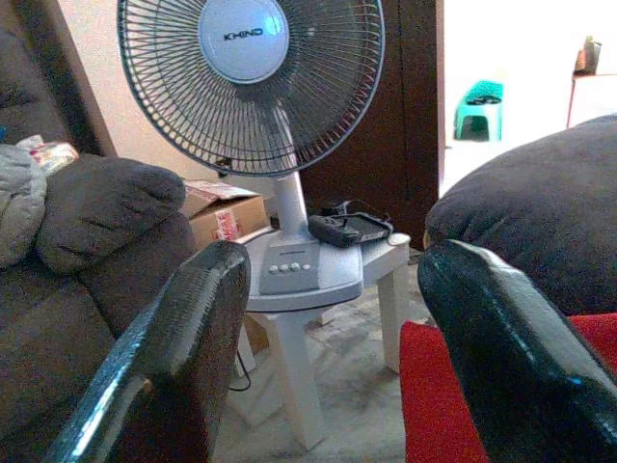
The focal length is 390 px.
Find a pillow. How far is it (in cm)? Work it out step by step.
Position in the image: (106, 202)
Endpoints: (37, 242), (155, 167)
Size in pixels = √((155 - 37)² + (242 - 167)²) = 140 px
Physical size ≈ 25.1 cm
Depth = focal length × physical size / size in pixels = 390 × 25.1 / 140 = 69.9 cm
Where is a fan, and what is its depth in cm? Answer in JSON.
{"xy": [255, 87], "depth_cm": 50.3}
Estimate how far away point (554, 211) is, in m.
0.359
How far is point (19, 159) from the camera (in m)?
0.759
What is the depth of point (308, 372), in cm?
73.9
